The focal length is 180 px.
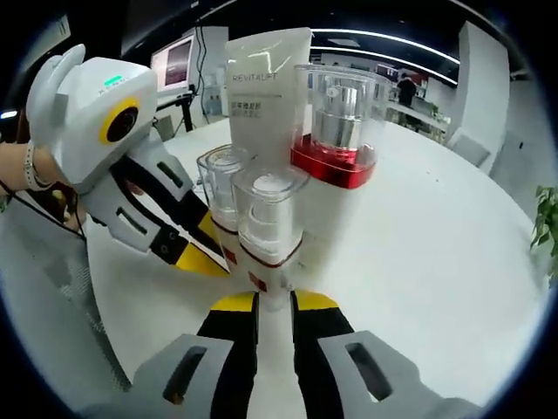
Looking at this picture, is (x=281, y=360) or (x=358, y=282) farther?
(x=358, y=282)

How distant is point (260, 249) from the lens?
8.4 centimetres

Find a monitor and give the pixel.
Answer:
[174, 61]

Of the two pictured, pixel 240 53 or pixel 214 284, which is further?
pixel 214 284

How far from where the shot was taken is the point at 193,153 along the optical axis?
1.281 ft

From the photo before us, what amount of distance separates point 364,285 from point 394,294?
0.037 m

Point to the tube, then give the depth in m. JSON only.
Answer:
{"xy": [261, 78], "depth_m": 0.079}

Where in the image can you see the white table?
[435,245]

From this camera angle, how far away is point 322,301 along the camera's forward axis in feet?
0.283

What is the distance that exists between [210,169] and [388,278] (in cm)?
19.3

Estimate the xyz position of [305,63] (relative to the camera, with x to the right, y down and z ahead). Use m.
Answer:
(0.014, -0.071, 0.067)

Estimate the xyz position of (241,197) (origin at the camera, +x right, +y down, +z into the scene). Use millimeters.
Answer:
(-14, -5, 76)

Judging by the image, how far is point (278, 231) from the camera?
7.7 cm

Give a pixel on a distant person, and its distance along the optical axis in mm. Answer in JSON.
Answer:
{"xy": [405, 87], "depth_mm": 2324}

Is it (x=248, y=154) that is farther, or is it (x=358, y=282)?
(x=358, y=282)

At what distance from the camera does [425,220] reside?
0.223 m

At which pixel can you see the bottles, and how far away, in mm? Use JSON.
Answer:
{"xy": [261, 209], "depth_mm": 71}

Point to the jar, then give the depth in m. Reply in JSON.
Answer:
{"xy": [335, 132], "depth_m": 0.068}

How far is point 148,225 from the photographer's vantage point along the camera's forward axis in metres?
0.104

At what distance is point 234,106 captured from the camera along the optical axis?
3.89 inches

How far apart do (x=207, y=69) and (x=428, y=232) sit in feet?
14.608

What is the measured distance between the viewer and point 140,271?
163 mm

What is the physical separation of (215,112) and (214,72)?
0.939 meters
